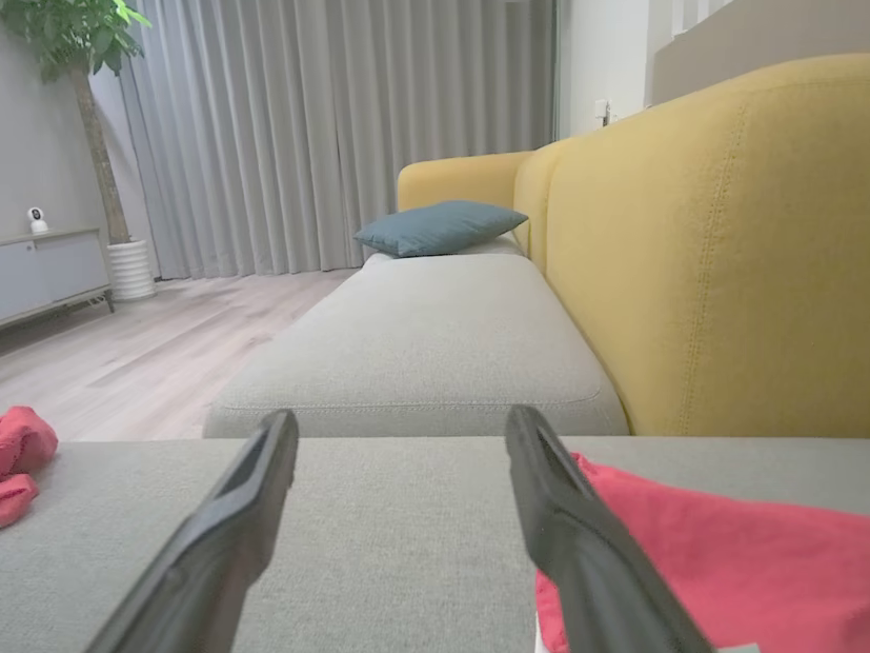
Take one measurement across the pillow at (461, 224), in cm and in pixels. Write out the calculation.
Physical size ~ 53.4 cm
Endpoints: (366, 245), (517, 212)
Apparent size = sqrt((517 - 366)**2 + (245 - 212)**2) = 155 px
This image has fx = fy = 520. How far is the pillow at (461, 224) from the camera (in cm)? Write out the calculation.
Depth = focal length * physical size / apparent size = 520 * 53.4 / 155 = 179.1 cm
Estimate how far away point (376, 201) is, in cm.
370.2
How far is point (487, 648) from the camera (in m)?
0.24
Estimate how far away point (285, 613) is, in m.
0.28
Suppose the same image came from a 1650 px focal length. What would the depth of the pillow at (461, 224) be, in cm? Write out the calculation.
Depth = focal length * physical size / apparent size = 1650 * 53.4 / 155 = 568.5 cm
